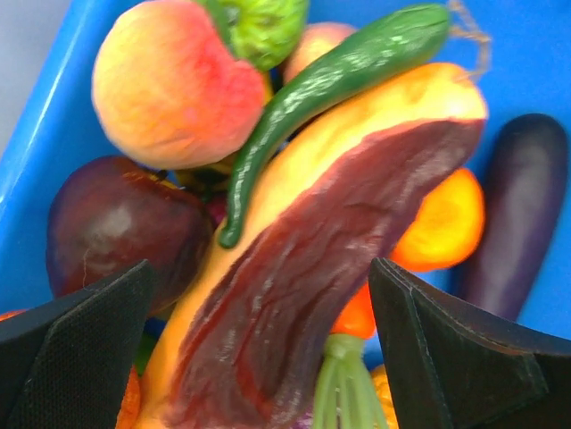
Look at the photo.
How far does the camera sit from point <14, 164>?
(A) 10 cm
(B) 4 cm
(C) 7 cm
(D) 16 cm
D
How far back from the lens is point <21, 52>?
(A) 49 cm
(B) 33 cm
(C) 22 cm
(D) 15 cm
C
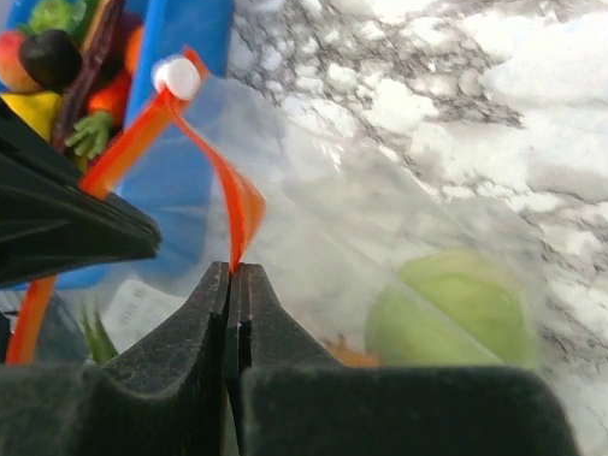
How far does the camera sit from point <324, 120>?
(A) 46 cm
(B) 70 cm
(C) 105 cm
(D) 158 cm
A
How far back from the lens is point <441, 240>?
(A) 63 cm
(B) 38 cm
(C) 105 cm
B
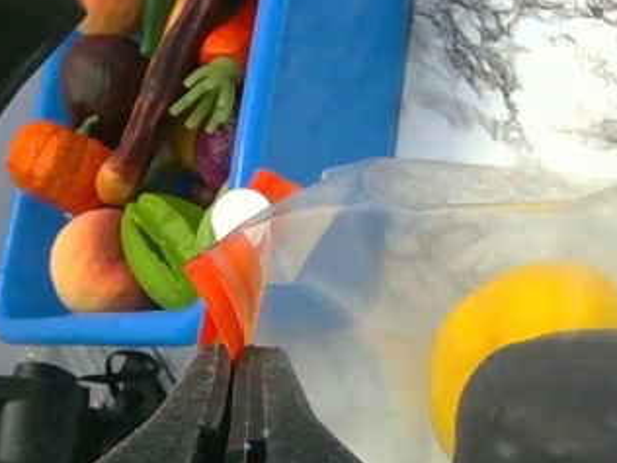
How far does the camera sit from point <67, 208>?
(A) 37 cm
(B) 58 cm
B
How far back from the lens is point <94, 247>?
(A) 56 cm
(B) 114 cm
A
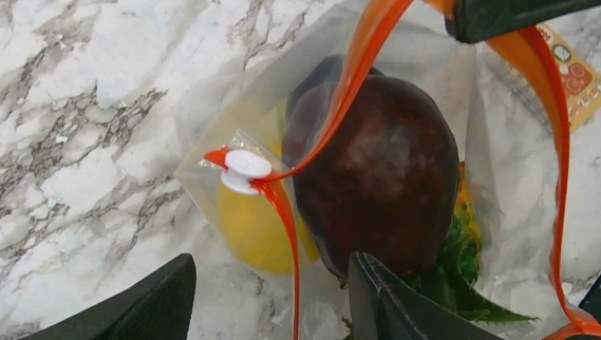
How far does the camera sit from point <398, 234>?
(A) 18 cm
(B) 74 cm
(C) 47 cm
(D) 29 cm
A
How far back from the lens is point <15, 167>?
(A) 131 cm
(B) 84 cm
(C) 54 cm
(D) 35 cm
D
